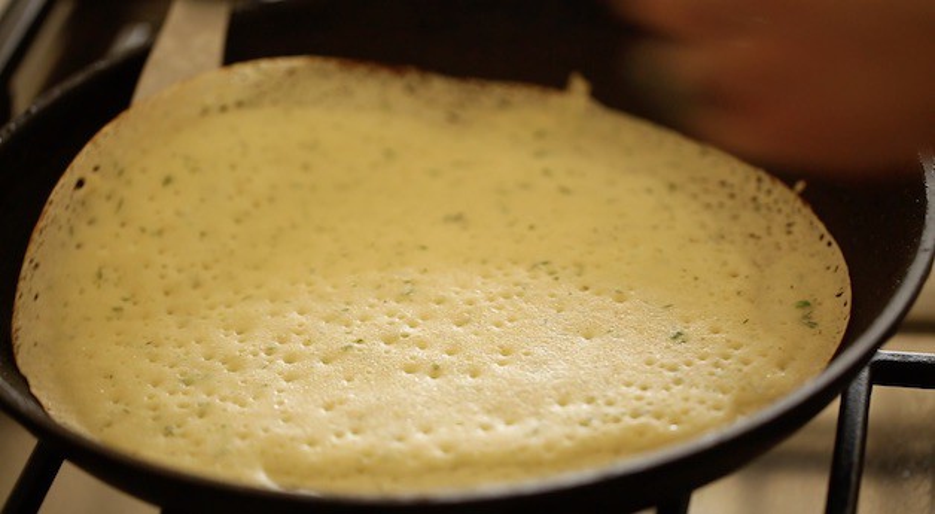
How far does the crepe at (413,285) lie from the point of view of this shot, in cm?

Its depth is about 43 centimeters.

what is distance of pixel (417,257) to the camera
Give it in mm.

435 millimeters, roughly.

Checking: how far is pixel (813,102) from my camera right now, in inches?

Close to 17 inches.

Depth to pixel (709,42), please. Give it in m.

It's about 0.47 meters away.

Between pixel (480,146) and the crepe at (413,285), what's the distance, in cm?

Best guess: 7 centimeters.

